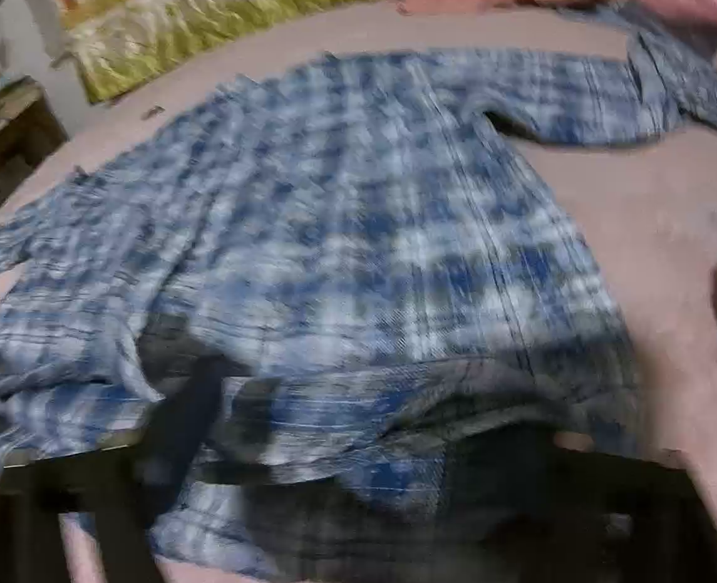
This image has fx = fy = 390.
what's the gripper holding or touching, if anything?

Can't tell for sure; it's over the shirt's lower edge

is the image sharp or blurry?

It's blurry, with fine detail smeared across much of the frame.

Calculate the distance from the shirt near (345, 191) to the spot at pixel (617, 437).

approx. 22.8 centimeters

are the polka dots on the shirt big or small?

No polka dots, it's plaid

